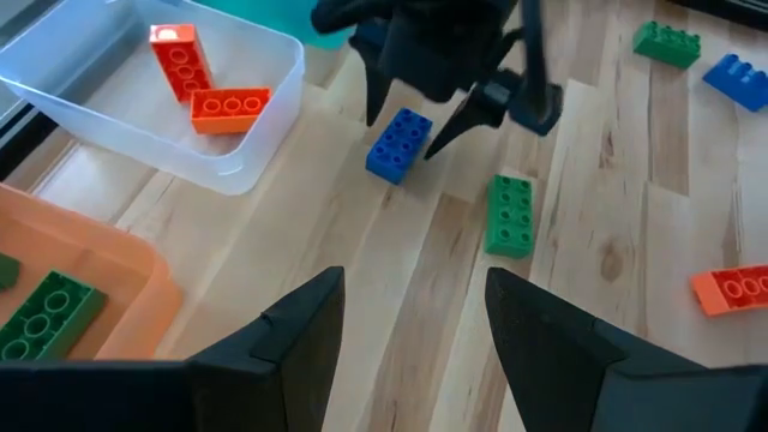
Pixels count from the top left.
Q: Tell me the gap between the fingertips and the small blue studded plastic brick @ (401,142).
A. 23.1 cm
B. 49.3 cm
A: A
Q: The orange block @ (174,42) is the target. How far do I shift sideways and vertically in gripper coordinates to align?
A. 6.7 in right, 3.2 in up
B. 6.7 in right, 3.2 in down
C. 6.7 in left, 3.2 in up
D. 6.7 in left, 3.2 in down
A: C
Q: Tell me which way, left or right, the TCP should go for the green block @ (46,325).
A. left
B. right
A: A
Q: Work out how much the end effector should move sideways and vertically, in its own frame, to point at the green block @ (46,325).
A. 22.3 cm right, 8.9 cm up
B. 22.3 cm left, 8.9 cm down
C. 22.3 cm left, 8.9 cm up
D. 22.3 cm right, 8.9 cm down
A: B
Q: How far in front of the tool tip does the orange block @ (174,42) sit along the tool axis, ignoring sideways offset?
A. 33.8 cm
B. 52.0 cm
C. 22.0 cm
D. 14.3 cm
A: C
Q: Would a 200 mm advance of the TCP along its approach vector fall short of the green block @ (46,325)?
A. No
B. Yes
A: A
